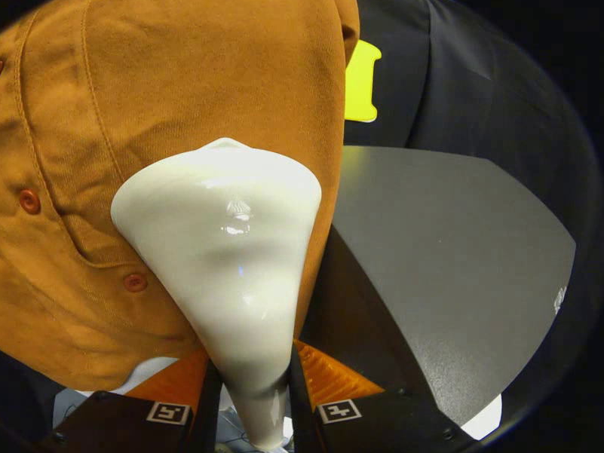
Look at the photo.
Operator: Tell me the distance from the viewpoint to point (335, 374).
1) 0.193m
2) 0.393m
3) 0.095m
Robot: 3
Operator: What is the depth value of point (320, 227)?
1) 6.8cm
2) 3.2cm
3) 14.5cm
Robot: 3
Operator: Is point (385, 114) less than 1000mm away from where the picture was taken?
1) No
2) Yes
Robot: 2
